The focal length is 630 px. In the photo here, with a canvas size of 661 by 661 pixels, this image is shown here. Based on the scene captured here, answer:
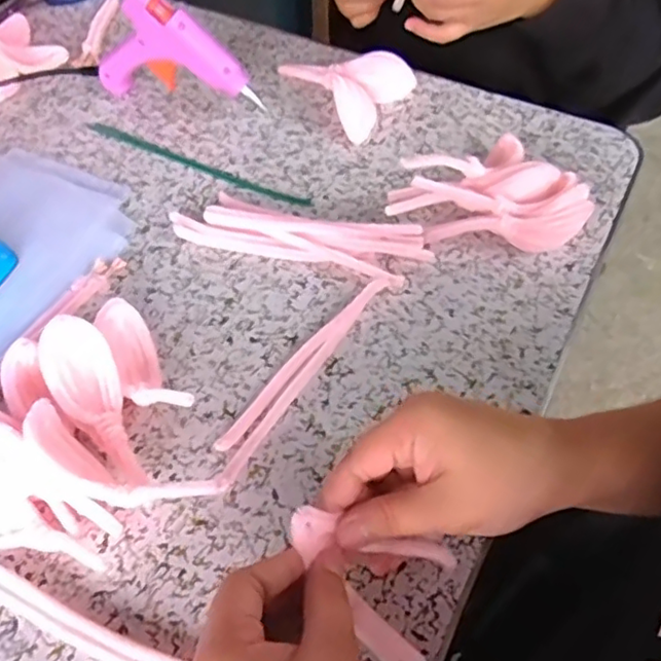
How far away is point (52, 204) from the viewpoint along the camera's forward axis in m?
0.447

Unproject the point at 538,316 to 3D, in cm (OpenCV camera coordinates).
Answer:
(12.9, -0.9, 39.1)

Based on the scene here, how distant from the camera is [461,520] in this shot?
253mm

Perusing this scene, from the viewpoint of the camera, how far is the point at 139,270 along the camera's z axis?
420 mm

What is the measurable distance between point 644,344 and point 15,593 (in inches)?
44.07

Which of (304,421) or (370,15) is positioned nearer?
(304,421)

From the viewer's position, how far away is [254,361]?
0.381 m

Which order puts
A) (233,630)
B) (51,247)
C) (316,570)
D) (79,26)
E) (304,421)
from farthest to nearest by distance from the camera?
(79,26), (51,247), (304,421), (316,570), (233,630)

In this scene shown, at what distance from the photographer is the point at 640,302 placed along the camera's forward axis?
3.909ft

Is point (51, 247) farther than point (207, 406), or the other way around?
point (51, 247)

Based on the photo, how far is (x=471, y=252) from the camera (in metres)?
0.422

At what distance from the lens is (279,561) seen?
0.253 meters

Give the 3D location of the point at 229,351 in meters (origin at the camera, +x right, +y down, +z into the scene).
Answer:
(-0.062, 0.013, 0.386)

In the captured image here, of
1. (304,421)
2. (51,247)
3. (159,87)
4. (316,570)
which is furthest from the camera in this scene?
(159,87)

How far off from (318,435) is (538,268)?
18.5 cm

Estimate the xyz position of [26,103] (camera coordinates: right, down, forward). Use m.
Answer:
(-0.249, -0.186, 0.519)

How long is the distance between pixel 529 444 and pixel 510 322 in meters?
0.148

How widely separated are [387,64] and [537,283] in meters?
0.219

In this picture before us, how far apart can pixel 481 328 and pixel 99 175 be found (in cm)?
30.1

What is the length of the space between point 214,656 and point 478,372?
221mm

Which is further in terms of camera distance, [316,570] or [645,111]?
[645,111]

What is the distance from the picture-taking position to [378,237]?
1.343ft

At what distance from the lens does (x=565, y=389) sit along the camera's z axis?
111.3 cm
